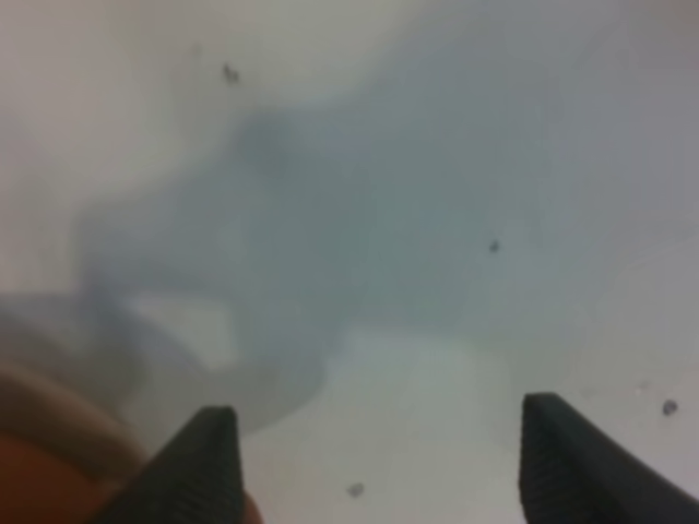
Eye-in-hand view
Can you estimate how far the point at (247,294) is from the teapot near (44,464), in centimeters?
6.0 cm.
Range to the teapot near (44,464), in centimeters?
15.4 cm.
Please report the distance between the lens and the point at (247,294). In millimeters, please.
159 mm.
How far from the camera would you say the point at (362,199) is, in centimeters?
15.9 cm.
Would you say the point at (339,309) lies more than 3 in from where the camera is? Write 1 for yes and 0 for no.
1
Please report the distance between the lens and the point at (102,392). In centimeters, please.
15.7 cm.
